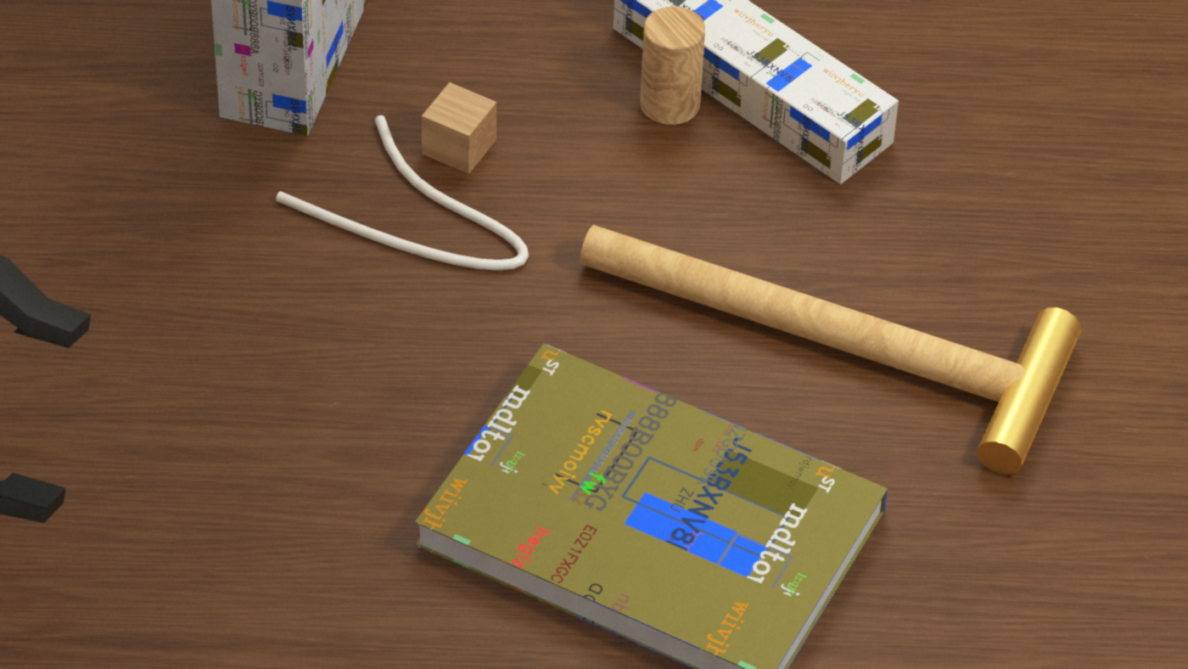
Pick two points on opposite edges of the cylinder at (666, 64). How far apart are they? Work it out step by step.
Actual size ~ 3.6 cm
Opposite edges: (642, 63), (702, 66)
Apparent size = sqrt((702 - 642)**2 + (66 - 63)**2) = 60 px
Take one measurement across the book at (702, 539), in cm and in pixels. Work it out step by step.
Actual size ~ 22.1 cm
Opposite edges: (475, 438), (832, 597)
Apparent size = sqrt((832 - 475)**2 + (597 - 438)**2) = 391 px
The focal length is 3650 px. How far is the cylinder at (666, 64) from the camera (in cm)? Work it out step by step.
Distance from the camera = focal length * actual size / apparent size = 3650 * 3.6 / 60 = 219.0 cm
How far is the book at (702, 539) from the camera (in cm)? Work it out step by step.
Distance from the camera = focal length * actual size / apparent size = 3650 * 22.1 / 391 = 206.3 cm
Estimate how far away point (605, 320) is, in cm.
214.6
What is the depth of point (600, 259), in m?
2.15
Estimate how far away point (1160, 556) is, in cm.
204.3
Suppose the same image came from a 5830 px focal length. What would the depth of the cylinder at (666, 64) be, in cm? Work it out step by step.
Distance from the camera = focal length * actual size / apparent size = 5830 * 3.6 / 60 = 349.8 cm
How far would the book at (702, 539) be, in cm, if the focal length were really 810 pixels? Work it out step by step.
Distance from the camera = focal length * actual size / apparent size = 810 * 22.1 / 391 = 45.8 cm
